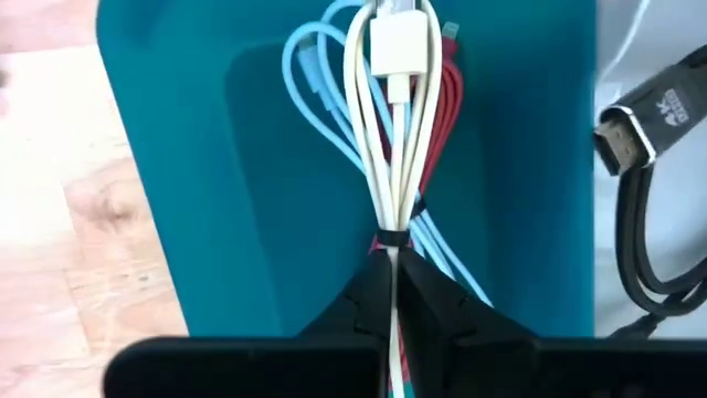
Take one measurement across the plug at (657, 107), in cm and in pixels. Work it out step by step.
Physical size ≈ 2.2 cm
Opposite edges: (641, 84), (679, 140)
Size in pixels = √((679 − 641)² + (140 − 84)²) = 68 px
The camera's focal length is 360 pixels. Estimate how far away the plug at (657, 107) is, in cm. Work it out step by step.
Distance from the camera = focal length × physical size / size in pixels = 360 × 2.2 / 68 = 11.6 cm
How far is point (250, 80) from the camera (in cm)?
15.9
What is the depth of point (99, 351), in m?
0.174
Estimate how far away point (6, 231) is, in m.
0.160
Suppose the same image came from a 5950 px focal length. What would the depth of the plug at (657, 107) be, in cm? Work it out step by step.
Distance from the camera = focal length × physical size / size in pixels = 5950 × 2.2 / 68 = 192.5 cm
